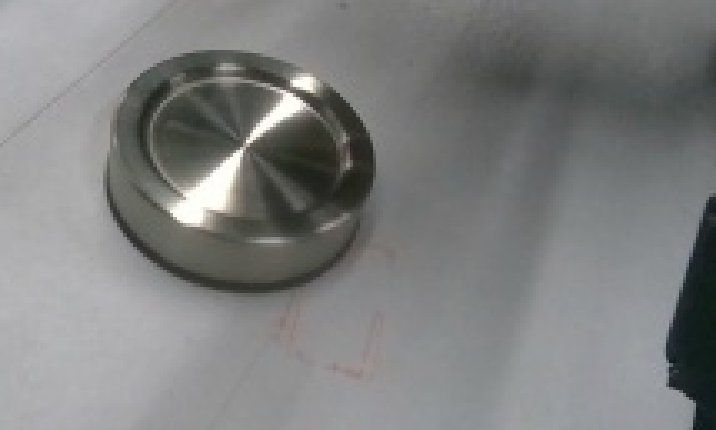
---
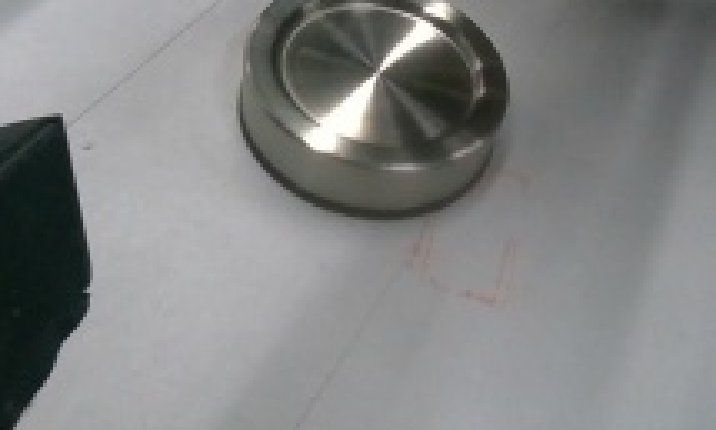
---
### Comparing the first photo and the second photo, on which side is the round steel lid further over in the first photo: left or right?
left

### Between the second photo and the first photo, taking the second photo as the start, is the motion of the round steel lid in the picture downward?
yes

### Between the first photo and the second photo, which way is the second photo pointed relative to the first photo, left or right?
left

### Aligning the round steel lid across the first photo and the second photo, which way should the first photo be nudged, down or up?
up

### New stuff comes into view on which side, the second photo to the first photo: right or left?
right

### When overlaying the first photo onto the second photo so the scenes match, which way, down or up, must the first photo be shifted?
up

